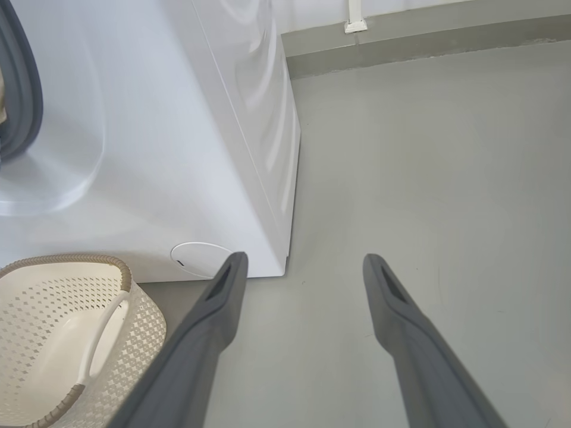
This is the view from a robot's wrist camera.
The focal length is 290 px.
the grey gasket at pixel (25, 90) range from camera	26 centimetres
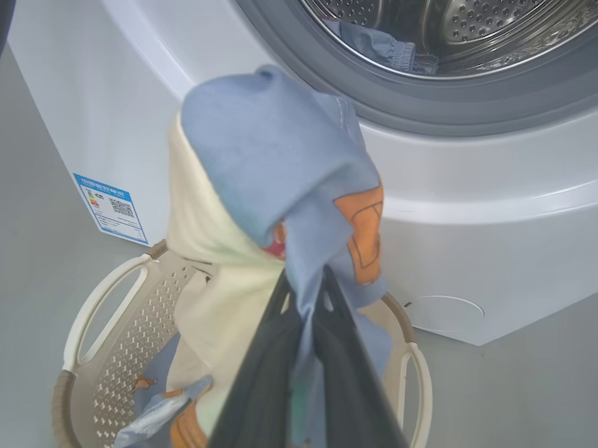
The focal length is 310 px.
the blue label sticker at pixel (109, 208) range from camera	37 centimetres
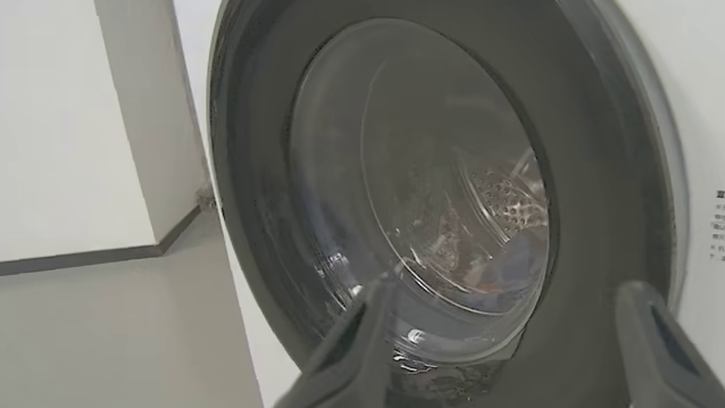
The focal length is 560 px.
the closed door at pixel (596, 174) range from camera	28 centimetres
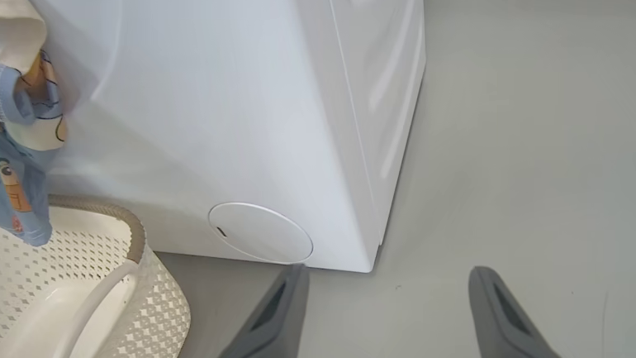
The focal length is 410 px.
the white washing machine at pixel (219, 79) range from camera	27 centimetres
